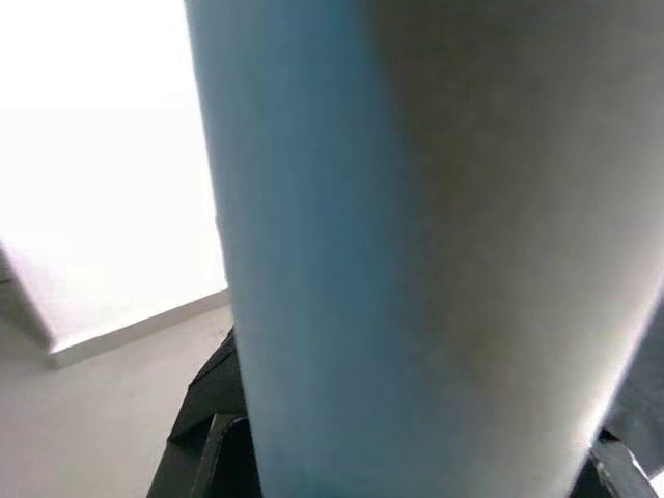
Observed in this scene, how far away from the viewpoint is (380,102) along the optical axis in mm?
45

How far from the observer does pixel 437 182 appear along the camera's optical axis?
1.83 inches

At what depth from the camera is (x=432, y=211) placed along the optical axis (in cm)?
4.7

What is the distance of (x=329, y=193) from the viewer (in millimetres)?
48

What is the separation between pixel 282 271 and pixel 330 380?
0.02 metres

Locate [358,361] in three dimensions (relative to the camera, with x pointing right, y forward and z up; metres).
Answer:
(0.003, 0.056, -0.016)

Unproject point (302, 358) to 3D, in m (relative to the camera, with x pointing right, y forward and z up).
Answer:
(-0.004, 0.058, -0.016)

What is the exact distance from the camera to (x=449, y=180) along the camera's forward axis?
0.153 ft

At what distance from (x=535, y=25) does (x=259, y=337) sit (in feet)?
0.17

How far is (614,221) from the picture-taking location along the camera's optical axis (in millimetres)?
51

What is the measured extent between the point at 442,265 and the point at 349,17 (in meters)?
0.03

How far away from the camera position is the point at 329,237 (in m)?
0.05

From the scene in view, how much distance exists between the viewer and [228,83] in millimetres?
50

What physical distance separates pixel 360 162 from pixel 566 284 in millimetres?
30

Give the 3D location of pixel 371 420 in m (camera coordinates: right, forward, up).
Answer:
(0.006, 0.060, -0.025)

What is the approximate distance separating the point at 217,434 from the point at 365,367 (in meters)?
0.03

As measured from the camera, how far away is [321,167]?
1.89 inches
